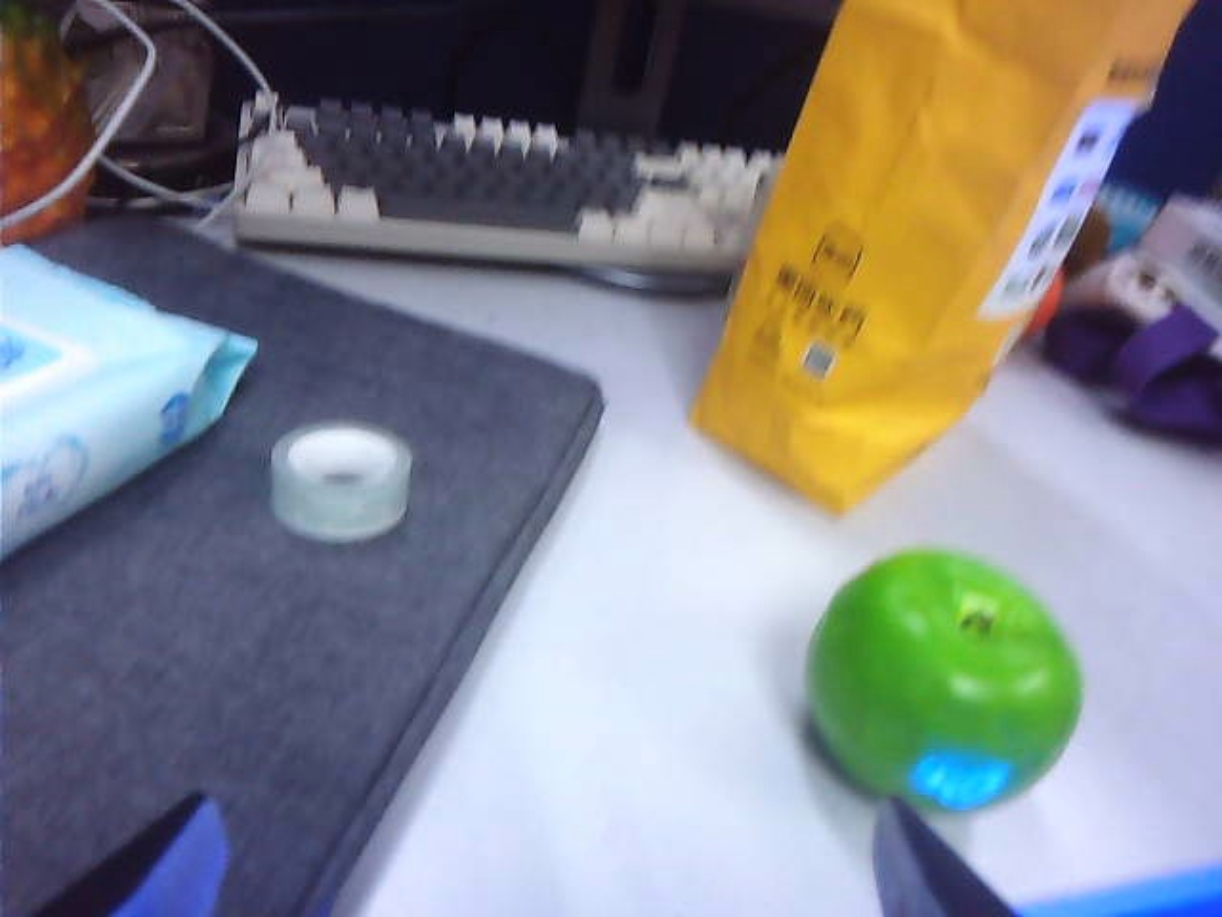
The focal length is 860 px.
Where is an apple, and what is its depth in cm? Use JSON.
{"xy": [940, 673], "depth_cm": 24.6}
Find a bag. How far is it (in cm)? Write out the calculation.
Location: (898, 247)
Edge pixels: (793, 137), (1052, 279)
Apparent size = sqrt((1052 - 793)**2 + (279 - 137)**2) = 295 px
True size ~ 12.0 cm
Distance = focal length * true size / apparent size = 860 * 12.0 / 295 = 35.0 cm
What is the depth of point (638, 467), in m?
0.41
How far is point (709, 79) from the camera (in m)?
0.66
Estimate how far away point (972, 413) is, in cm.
52.9
